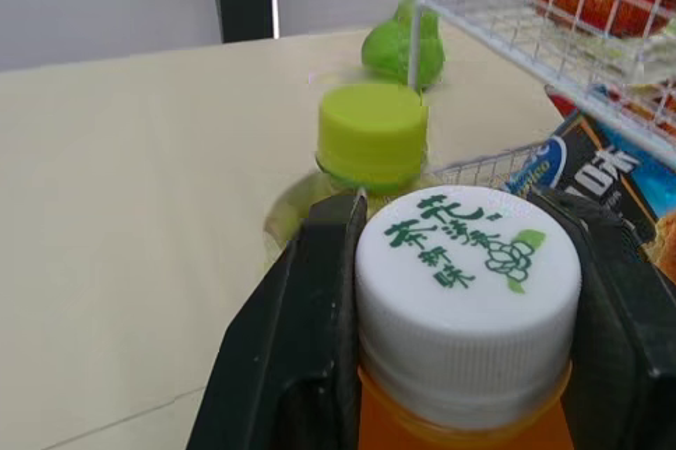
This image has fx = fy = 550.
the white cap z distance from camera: 72mm
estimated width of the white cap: 28mm
